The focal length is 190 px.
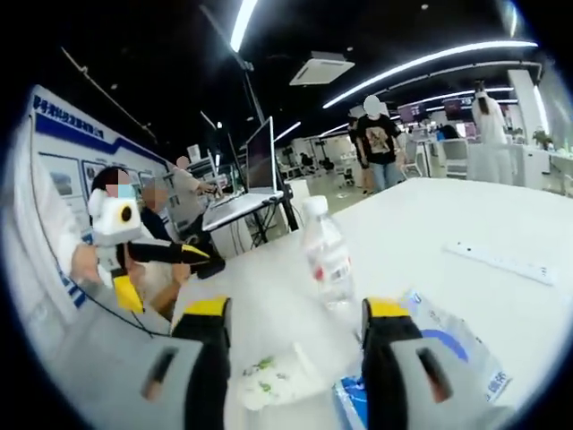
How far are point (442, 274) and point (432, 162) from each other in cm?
398.5

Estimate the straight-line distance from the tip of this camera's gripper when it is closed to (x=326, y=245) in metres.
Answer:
0.111

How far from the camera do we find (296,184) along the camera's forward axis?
2.060m

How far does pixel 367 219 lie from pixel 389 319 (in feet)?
1.738

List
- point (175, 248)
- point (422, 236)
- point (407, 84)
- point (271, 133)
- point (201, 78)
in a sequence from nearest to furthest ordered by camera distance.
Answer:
point (175, 248) < point (422, 236) < point (271, 133) < point (201, 78) < point (407, 84)

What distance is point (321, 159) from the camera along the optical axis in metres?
5.613

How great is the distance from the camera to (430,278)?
0.814ft

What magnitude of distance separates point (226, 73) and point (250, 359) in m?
3.481

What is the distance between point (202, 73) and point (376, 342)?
3.343m

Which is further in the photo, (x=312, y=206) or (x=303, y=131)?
(x=303, y=131)

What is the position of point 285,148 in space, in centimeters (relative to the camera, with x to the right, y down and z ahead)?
(-29.9, -214.9, 550.4)

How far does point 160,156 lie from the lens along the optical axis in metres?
4.170

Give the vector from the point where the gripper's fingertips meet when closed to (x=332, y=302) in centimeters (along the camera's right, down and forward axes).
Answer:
(4.7, 7.5, 13.7)

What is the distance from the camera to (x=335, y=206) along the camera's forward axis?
340.0cm

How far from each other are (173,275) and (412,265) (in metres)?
0.659

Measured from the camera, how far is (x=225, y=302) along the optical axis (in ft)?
0.325

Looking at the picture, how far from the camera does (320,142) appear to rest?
5.503 metres

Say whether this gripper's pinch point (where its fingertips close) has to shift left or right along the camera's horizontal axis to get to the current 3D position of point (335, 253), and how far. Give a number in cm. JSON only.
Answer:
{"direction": "right", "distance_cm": 4.0}

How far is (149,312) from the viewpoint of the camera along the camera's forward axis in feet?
0.928

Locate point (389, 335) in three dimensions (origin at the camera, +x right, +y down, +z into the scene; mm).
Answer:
(42, 53, 65)

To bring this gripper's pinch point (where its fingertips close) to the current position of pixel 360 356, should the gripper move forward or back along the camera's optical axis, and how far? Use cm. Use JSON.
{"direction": "forward", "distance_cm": 4.8}

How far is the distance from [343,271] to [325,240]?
0.052 meters

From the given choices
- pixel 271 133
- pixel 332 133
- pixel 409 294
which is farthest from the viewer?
pixel 332 133

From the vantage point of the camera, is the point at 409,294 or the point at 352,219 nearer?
the point at 409,294

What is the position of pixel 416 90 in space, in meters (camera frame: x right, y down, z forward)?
(3.405, -3.554, 3.501)

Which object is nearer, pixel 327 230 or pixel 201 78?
pixel 327 230

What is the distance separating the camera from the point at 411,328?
2.46 inches
